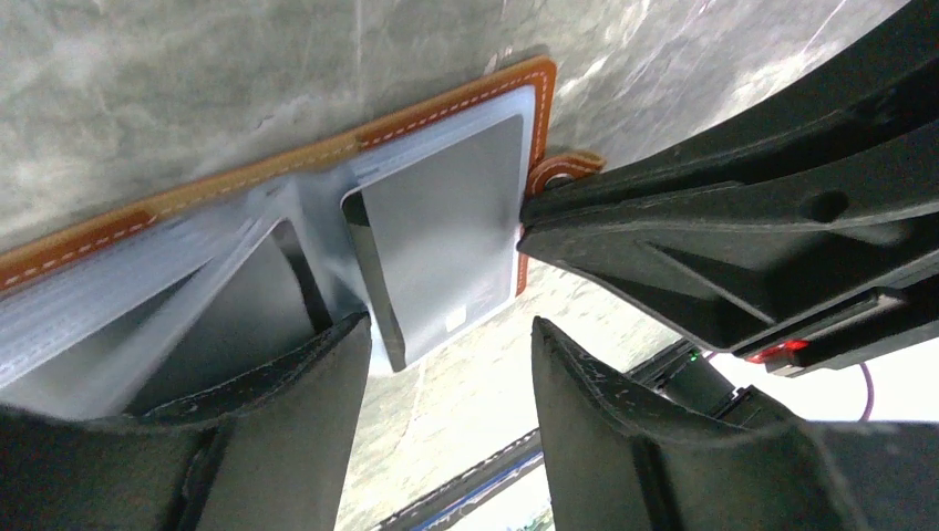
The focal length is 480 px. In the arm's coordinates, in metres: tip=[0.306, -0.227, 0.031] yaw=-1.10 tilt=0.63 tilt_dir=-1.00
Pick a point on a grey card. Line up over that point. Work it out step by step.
Grey card: pixel (443, 237)
Where the gripper would land: (424, 295)
Offset right in the image ≈ 0.009 m
Offset up in the image ≈ 0.021 m
Image right, in the arm's axes = (cos(yaw), sin(yaw)) = (cos(-1.10), sin(-1.10)) = (0.454, -0.891)
Image up, in the arm's axes = (-sin(yaw), cos(yaw)) = (0.891, 0.454)
Move = offset right · image right + offset up · image up = 0.009 · (0.454, -0.891) + 0.021 · (0.891, 0.454) = (0.023, 0.002) m
Goal = tip + move = (0.306, -0.227) + (0.023, 0.002) = (0.329, -0.225) m
Length of the move = √(0.023² + 0.002²) = 0.023 m
Lined up before the move (within 0.02 m)? 0.023 ≥ 0.02, so no
